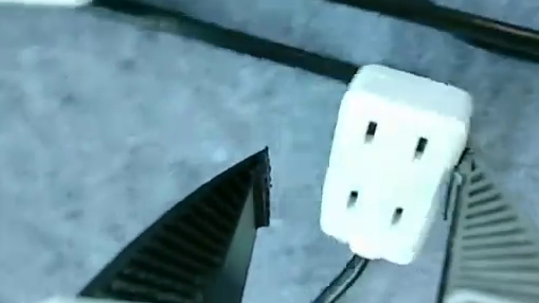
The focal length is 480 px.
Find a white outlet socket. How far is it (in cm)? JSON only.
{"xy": [396, 164], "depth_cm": 11.5}
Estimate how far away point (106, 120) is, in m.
0.13
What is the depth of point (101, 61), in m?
0.12
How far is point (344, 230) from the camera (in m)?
0.13
